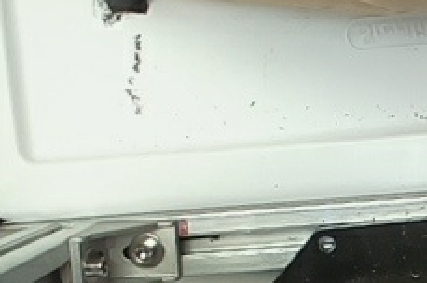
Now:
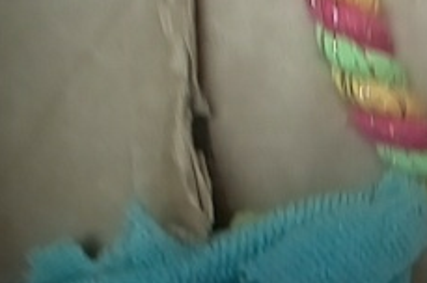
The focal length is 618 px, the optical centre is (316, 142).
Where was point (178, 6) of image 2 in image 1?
out of view
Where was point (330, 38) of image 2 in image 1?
out of view
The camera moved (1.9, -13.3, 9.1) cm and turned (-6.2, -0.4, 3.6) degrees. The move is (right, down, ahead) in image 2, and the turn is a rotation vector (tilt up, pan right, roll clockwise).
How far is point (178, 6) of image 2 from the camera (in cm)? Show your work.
In image 1: out of view, so can't triangulate
Estimated depth ≈ 14.9 cm
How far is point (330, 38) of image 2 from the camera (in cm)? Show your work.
In image 1: out of view, so can't triangulate
Estimated depth ≈ 14.8 cm
